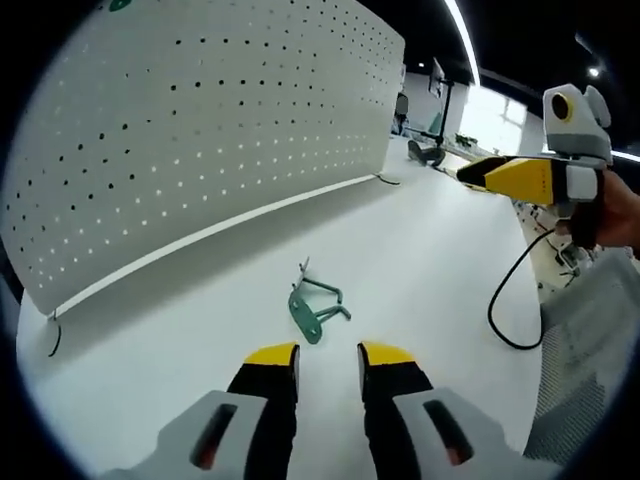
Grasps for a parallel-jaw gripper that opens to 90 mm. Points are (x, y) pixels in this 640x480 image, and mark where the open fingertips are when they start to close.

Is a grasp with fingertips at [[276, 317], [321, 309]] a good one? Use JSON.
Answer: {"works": true}

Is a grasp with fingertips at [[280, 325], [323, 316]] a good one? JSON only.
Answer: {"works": true}

